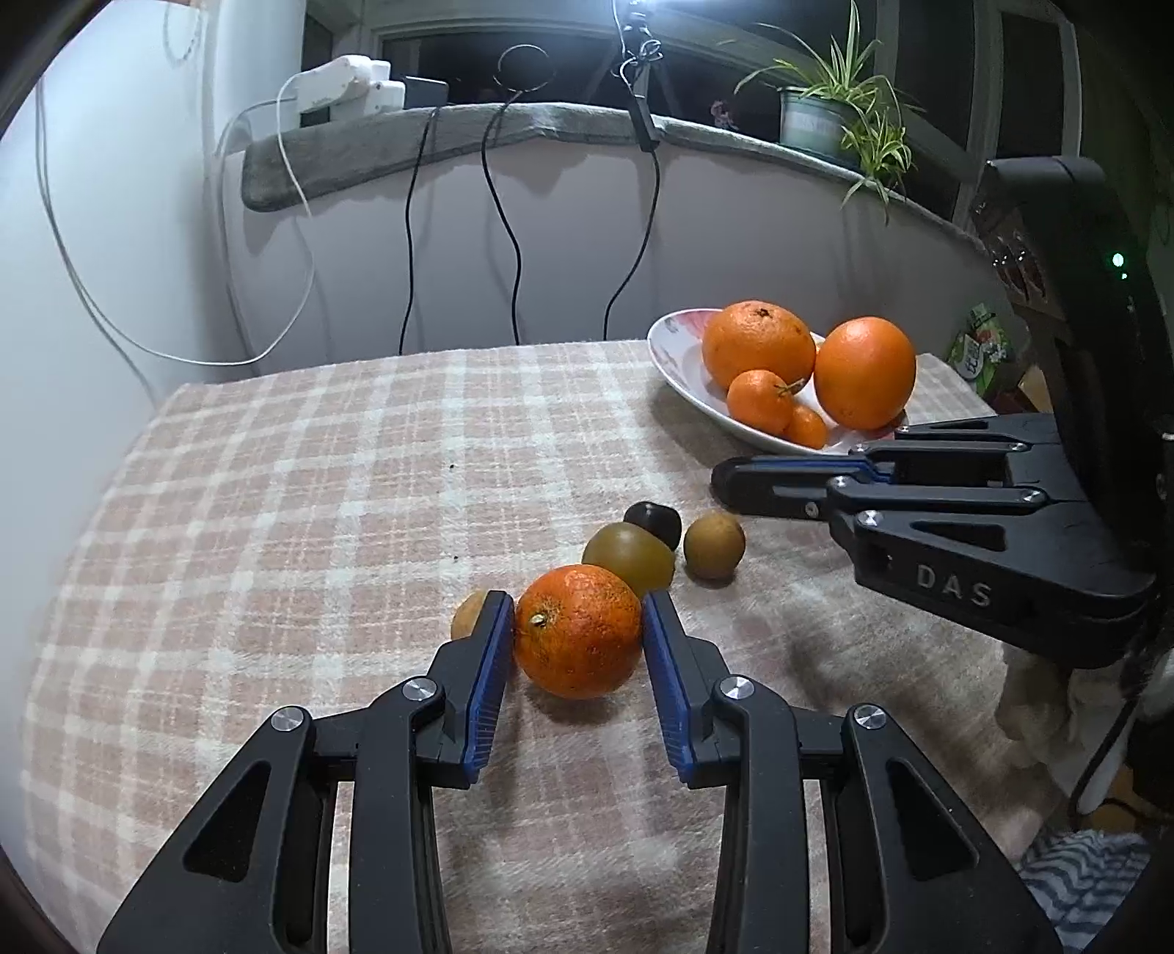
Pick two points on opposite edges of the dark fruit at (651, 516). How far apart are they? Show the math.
True size ≈ 2.3 cm
Endpoints: (633, 505), (681, 535)
Apparent size = √((681 - 633)² + (535 - 505)²) = 57 px
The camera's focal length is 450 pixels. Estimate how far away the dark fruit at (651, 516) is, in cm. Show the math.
Distance = focal length · true size / apparent size = 450 · 2.3 / 57 = 18.2 cm
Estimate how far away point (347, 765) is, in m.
0.062
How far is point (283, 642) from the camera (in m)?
0.137
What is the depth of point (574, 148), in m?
0.361
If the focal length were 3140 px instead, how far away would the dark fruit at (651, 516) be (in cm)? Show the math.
Distance = focal length · true size / apparent size = 3140 · 2.3 / 57 = 126.7 cm
